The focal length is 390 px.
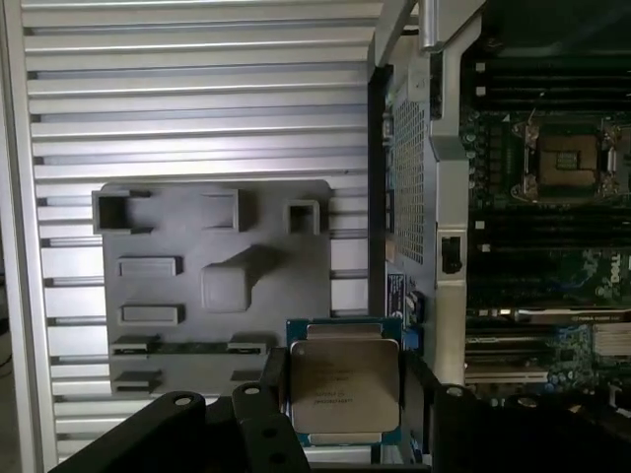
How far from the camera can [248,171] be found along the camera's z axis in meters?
0.363

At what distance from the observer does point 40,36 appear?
35.4 centimetres

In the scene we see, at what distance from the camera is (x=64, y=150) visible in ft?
1.187

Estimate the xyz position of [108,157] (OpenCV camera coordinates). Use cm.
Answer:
(-19.4, -7.9, 36.3)

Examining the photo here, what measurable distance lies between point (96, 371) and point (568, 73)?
1.723 feet

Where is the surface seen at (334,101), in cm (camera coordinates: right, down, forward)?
(1.8, -12.9, 35.7)

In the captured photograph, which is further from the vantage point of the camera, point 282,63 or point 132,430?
point 282,63

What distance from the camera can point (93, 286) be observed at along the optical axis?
0.371 meters

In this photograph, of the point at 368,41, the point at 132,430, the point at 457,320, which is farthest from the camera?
the point at 368,41

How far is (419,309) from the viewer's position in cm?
22.7

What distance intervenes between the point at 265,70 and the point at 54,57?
196mm

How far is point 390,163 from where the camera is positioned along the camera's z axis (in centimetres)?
32.1

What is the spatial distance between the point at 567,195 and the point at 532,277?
8.1 cm

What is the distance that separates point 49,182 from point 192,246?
0.151m

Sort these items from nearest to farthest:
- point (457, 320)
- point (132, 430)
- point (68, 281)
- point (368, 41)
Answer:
point (132, 430) < point (457, 320) < point (368, 41) < point (68, 281)

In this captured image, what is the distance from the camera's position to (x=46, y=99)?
35.8cm

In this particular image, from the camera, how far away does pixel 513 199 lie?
35.4 centimetres

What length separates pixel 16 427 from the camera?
0.383 meters

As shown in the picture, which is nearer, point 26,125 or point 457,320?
point 457,320

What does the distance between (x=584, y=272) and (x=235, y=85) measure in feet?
1.215

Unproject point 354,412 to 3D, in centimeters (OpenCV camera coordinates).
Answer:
(1.4, 6.0, 13.5)

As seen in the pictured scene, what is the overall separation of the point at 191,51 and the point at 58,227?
209 millimetres
